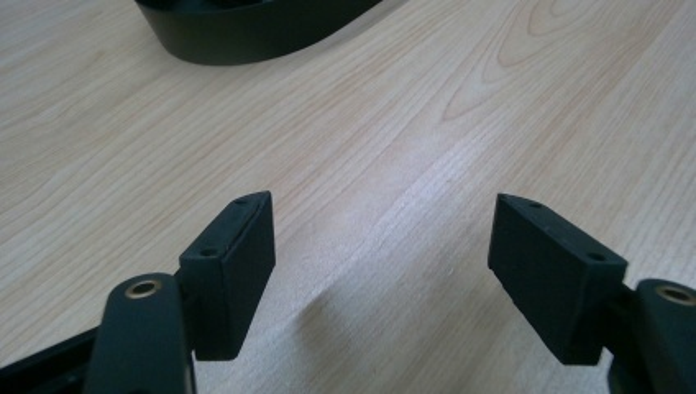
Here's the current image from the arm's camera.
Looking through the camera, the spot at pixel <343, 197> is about 14.0 centimeters away.
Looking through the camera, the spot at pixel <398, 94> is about 17.1 centimeters away.
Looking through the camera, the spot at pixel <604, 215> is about 12.0 centimeters away.
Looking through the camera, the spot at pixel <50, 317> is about 12.7 centimeters away.
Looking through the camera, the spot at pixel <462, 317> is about 10.8 centimeters away.
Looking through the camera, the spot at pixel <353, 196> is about 14.0 centimeters away.
